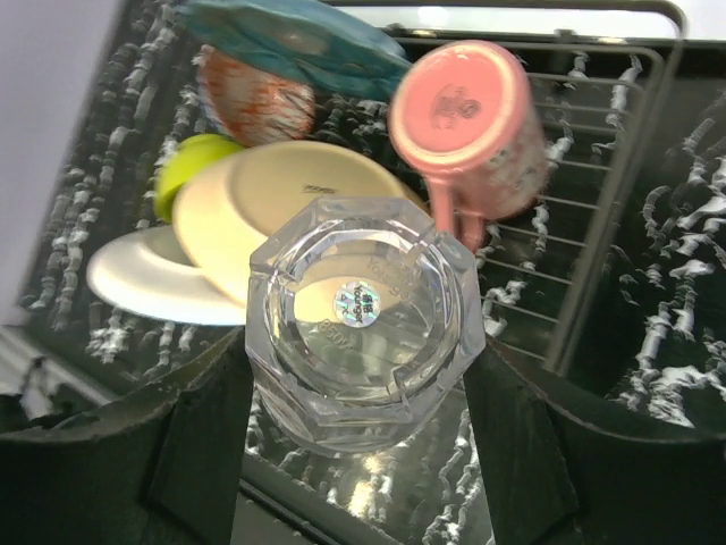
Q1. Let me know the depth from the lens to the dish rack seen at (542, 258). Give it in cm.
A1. 36.3 centimeters

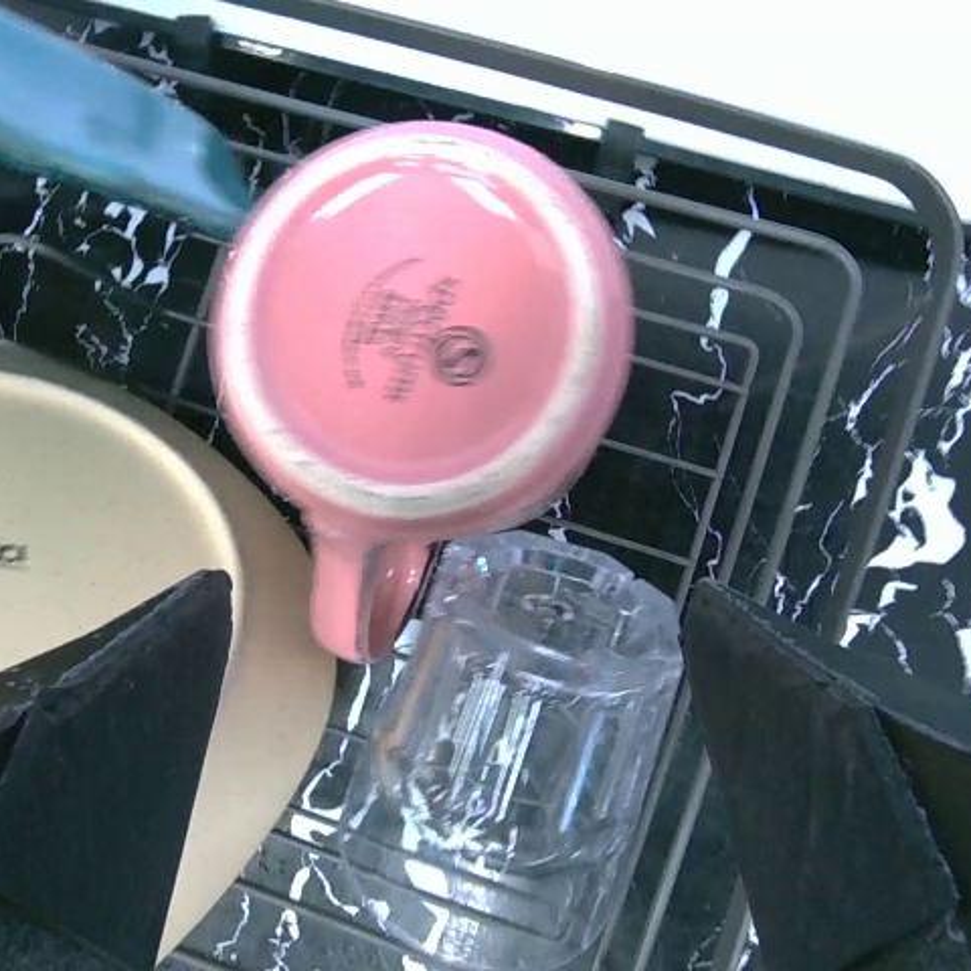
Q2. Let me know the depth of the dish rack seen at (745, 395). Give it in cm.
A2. 26.3 centimeters

